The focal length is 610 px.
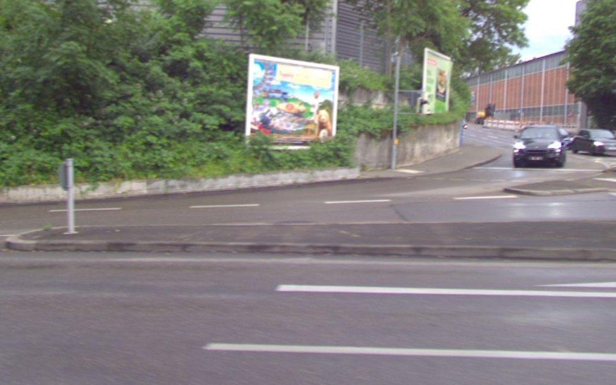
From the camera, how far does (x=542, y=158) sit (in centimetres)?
2389

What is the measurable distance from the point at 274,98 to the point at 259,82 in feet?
2.46

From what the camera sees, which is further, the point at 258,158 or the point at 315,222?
the point at 258,158

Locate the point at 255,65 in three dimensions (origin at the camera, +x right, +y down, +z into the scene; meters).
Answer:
(-1.60, -3.76, 18.34)

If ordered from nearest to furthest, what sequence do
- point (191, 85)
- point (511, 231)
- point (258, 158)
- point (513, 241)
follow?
point (513, 241)
point (511, 231)
point (258, 158)
point (191, 85)

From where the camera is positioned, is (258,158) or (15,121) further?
(258,158)

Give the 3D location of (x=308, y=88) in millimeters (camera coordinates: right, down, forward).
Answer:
(37, -3374, 19937)

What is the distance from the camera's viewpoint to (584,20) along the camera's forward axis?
188ft

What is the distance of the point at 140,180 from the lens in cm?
1644

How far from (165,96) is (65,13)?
4030 millimetres

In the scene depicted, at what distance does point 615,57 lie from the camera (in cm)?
5890

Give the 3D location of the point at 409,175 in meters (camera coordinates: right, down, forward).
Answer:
(3.93, -0.64, 23.29)

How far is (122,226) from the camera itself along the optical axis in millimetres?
11015

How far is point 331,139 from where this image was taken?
20.9 metres

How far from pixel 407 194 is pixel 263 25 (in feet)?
27.4

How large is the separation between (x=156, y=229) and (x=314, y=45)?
1848 centimetres

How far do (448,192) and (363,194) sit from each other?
2306mm

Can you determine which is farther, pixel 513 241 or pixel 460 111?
pixel 460 111

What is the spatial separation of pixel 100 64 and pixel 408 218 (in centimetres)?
1041

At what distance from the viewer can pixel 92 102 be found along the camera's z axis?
56.6 feet

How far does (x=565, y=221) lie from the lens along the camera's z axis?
10.6m

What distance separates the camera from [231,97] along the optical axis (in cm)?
1920

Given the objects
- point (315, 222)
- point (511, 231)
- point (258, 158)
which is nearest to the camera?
point (511, 231)
